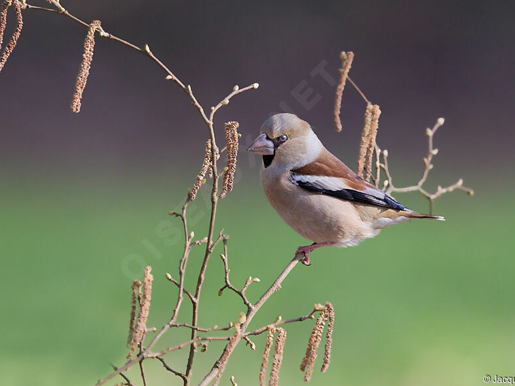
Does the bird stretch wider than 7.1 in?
No.

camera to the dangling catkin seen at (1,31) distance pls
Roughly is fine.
26 in.

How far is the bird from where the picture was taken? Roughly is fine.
34 in.

